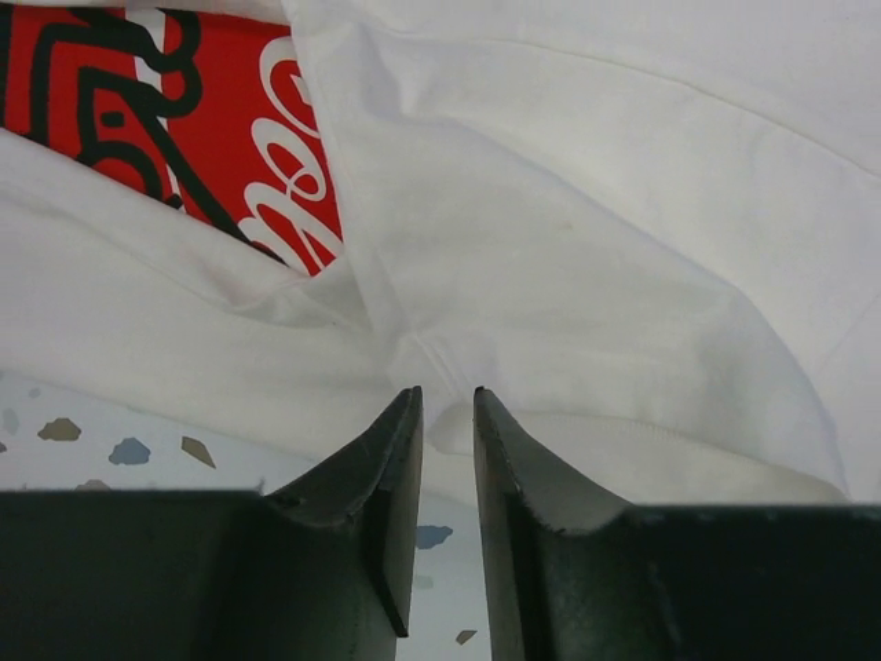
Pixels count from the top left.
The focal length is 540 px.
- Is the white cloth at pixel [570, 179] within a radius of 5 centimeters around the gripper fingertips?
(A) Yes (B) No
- B
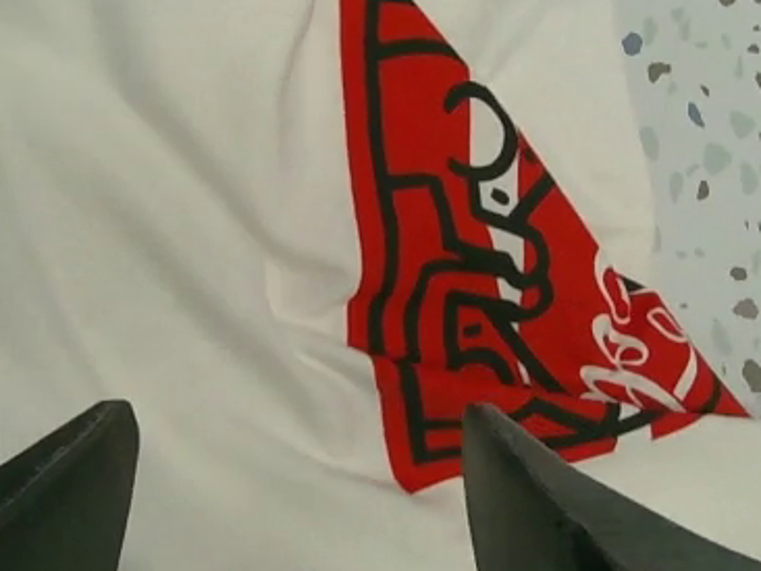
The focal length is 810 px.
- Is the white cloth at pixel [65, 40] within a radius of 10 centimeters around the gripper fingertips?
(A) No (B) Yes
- A
